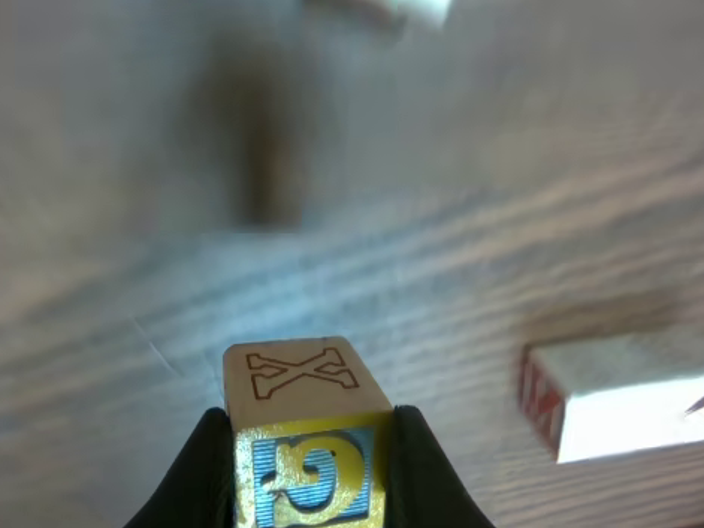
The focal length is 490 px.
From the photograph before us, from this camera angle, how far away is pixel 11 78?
12.2 centimetres

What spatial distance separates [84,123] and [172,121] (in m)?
0.025

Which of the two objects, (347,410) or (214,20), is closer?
(347,410)

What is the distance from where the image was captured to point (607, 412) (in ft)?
0.555

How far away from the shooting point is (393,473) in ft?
0.256

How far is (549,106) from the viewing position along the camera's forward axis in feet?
0.499

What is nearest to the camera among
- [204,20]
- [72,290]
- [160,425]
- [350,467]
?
[350,467]

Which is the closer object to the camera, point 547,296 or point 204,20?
point 204,20

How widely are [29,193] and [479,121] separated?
137mm

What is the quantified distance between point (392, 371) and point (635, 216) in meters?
0.100

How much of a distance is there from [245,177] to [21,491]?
6.35 inches

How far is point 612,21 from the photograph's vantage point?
0.145 m

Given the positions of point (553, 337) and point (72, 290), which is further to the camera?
point (553, 337)

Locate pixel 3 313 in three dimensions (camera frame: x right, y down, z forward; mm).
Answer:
(-116, 16, 150)

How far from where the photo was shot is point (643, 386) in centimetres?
16.8

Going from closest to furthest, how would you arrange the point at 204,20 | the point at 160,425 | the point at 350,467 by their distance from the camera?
the point at 350,467, the point at 204,20, the point at 160,425

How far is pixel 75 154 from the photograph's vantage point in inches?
5.26

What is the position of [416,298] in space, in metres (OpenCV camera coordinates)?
(0.022, 0.012, 0.174)

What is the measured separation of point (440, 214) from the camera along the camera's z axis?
0.530 feet

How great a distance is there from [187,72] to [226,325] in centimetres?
8.3

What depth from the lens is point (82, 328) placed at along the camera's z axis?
0.157m

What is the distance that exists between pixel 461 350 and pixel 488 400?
0.095 feet

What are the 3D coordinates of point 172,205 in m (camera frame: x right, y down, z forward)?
(-0.055, -0.018, 0.145)
